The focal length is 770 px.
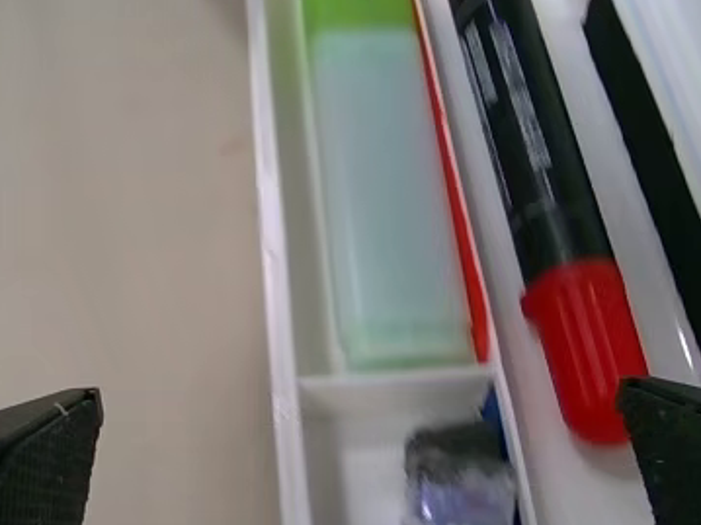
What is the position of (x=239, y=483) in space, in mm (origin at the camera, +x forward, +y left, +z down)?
(142, 21, 42)

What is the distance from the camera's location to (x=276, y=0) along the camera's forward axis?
214 mm

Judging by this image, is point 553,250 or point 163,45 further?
point 163,45

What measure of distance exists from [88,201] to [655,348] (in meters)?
0.128

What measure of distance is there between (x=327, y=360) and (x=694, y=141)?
95mm

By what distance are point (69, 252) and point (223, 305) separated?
0.037 meters

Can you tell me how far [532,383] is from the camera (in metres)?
0.155

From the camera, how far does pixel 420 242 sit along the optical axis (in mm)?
162

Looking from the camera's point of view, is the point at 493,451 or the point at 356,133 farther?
the point at 356,133

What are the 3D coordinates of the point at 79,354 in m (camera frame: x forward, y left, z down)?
(0.155, 0.056, 0.019)

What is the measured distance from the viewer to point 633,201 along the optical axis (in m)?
0.183

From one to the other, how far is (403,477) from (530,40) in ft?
0.341

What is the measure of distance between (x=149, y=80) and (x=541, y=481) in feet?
0.444

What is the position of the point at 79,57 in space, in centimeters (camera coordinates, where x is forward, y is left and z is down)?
(20.2, 7.1, -5.3)

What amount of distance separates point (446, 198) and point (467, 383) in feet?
0.137

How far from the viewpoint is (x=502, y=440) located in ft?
0.462

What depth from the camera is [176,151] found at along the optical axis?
7.38 inches

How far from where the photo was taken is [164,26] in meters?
0.211

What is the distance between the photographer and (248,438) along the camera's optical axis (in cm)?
14.8

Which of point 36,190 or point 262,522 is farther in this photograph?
point 36,190

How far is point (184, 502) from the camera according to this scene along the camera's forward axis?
139 millimetres
